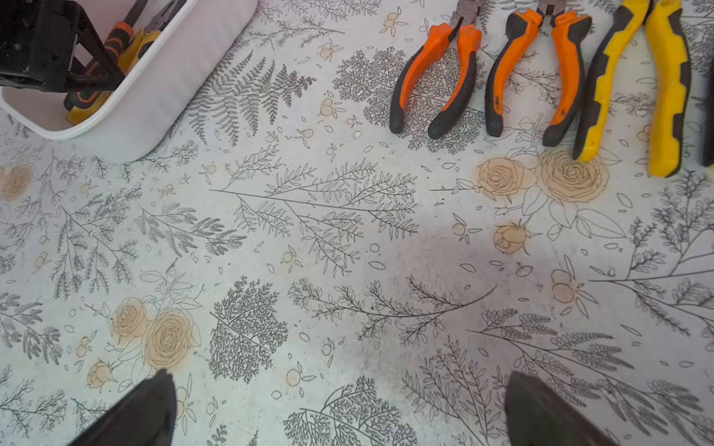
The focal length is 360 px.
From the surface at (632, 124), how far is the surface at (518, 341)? 15.0cm
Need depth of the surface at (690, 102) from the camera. I'd say 23.1cm.
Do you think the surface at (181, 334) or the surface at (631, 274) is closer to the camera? The surface at (631, 274), it seems.
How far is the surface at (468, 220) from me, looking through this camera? Somewhere near 23.4cm.
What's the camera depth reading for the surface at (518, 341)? The camera is 20.6cm from the surface at (518, 341).
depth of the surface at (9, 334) It's roughly 28.0cm from the lens.
